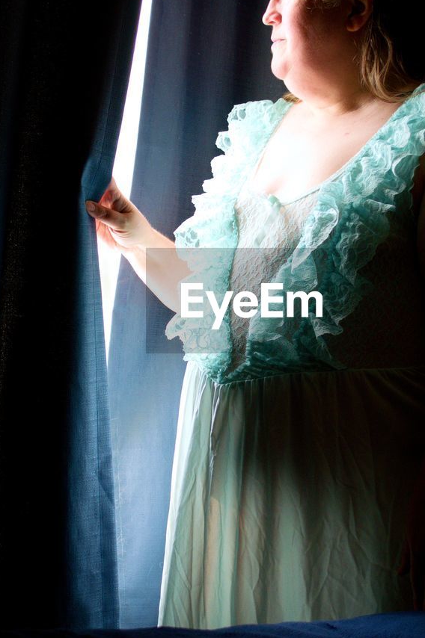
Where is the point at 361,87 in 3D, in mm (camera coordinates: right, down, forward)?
(201, -313, 1026)

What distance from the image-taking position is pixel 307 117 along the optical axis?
1.10 meters

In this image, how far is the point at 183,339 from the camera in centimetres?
103

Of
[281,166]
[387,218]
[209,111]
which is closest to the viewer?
[387,218]

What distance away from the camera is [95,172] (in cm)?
99

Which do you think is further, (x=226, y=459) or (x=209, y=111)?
(x=209, y=111)

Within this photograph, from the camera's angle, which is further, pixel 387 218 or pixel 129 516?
pixel 129 516

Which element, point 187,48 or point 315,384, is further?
point 187,48

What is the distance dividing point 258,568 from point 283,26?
2.29 ft

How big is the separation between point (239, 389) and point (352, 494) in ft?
0.61

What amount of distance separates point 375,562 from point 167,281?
493 millimetres

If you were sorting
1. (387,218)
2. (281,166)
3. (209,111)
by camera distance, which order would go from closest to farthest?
(387,218) < (281,166) < (209,111)

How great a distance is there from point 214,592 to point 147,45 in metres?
0.81

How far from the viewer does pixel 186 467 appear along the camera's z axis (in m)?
1.02

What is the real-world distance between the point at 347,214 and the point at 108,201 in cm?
35

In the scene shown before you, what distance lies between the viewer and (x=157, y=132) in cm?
121

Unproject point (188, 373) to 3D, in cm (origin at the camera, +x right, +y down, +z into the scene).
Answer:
(-3, 8, 108)

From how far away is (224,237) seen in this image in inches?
40.1

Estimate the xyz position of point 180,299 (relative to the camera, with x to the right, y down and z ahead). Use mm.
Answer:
(-45, -28, 1099)

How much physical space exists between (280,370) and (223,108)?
0.54 meters

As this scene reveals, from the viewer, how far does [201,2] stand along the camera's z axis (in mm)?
1245

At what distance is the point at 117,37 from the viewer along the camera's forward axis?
991 millimetres

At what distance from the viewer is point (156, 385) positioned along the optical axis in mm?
1203
